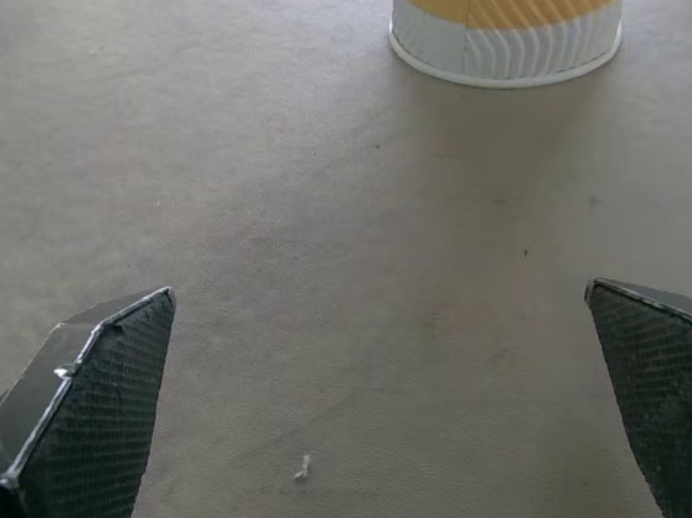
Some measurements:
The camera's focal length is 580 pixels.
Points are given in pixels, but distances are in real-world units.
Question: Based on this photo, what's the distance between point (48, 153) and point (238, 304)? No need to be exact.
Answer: ~9 cm

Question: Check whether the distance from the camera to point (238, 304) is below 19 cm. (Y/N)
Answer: Y

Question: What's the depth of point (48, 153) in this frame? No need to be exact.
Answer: Somewhere near 17 cm.

